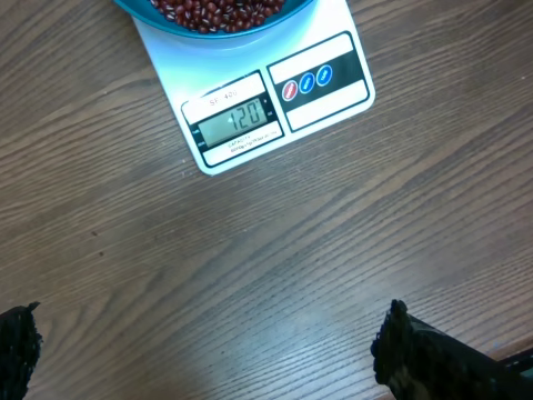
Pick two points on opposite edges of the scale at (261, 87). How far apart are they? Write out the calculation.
Actual span ~ 15.1 cm
Edge pixels: (169, 100), (352, 21)
Span in pixels = sqrt((352 - 169)**2 + (100 - 21)**2) = 199 px
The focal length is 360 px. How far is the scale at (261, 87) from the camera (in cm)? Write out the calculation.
Depth = focal length * actual span / span in pixels = 360 * 15.1 / 199 = 27.3 cm
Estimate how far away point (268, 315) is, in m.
0.324
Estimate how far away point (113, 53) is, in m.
0.300
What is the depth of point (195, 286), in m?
0.323
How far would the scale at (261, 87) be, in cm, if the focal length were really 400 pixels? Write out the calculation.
Depth = focal length * actual span / span in pixels = 400 * 15.1 / 199 = 30.4 cm
